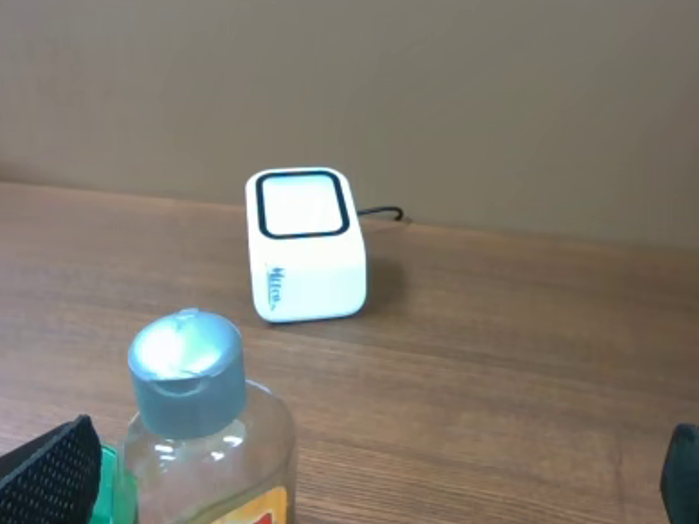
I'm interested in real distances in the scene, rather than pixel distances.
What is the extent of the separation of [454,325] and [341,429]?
0.480ft

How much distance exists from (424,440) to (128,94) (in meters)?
0.526

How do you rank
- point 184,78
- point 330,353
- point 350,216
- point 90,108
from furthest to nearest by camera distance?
point 90,108 → point 184,78 → point 350,216 → point 330,353

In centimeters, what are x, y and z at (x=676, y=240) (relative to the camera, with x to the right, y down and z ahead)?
(34.2, -2.2, 59.0)

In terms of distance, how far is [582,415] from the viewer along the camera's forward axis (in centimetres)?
37.4

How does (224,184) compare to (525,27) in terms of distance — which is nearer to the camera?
(525,27)

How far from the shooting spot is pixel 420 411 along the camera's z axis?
381 millimetres

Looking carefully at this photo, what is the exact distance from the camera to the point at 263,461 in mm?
185

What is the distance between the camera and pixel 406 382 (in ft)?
1.337

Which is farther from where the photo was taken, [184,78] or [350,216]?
[184,78]

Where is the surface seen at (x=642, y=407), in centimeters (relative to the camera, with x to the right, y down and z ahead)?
(19.5, 9.7, 38.0)

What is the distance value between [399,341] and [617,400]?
6.27 inches

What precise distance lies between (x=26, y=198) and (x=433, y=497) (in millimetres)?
615

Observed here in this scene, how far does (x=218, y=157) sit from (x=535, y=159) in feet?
1.162

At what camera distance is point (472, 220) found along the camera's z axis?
63.6 centimetres

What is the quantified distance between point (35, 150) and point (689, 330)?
2.449ft

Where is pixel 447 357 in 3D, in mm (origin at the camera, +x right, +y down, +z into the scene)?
(73, 70, 432)

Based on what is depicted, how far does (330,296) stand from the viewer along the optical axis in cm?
47.1

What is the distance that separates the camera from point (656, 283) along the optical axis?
0.529 meters

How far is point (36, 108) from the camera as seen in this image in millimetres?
710

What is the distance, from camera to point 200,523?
179 mm

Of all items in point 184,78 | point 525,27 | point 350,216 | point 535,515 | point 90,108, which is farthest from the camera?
point 90,108
